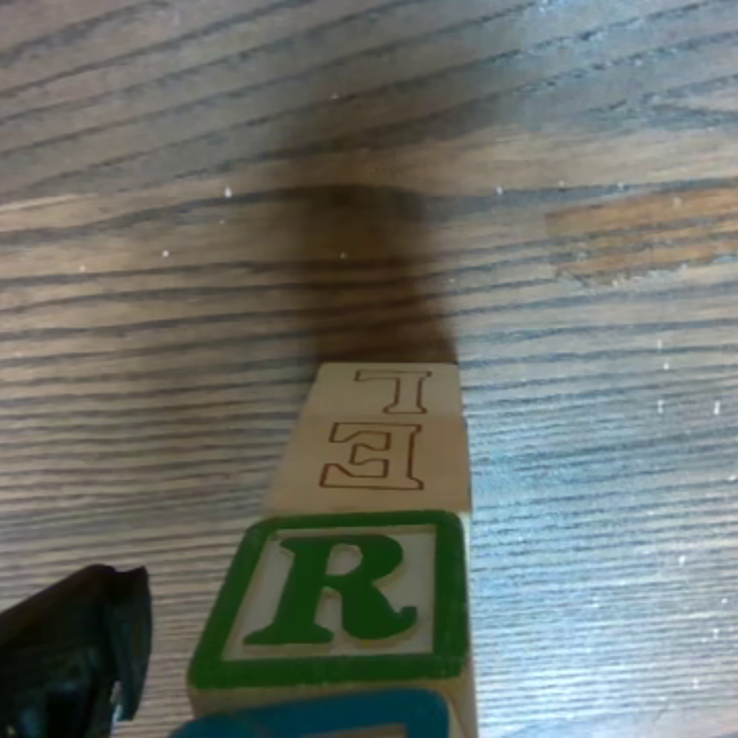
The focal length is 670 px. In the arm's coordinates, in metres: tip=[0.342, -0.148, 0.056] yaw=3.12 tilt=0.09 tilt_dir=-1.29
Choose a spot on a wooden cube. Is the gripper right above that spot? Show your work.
Wooden cube: at (337, 622)
Spot straight below the gripper: (432, 417)
Error right in the image ≈ -0.009 m
Error up in the image ≈ 0.013 m, after correcting for the viewing angle (in raw pixels, the point is below the landing spot)
Image right, in the arm's axes = (cos(yaw), sin(yaw)) = (cos(3.12), sin(3.12)) = (-1.000, 0.022)
Image up, in the arm's axes = (-sin(yaw), cos(yaw)) = (-0.022, -1.000)
Move = error right × image right + error up × image up = -0.009 × (-1.000, 0.022) + 0.013 × (-0.022, -1.000) = (0.009, -0.013) m
Target = tip + move = (0.342, -0.148) + (0.009, -0.013) = (0.351, -0.161) m
Distance to move = √(0.009² + (-0.013)²) = 0.016 m
Lined up (within 0.02 m)? 0.016 < 0.02, so yes
